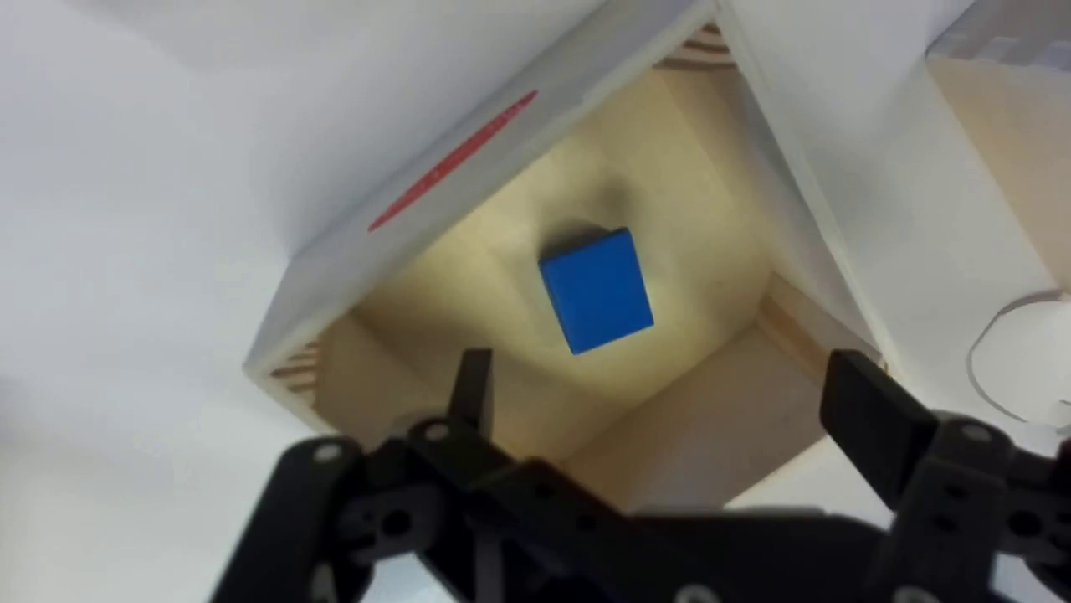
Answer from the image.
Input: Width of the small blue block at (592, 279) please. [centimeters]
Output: 3.0 cm wide.
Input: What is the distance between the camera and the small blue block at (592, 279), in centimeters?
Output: It's about 19.7 cm away.
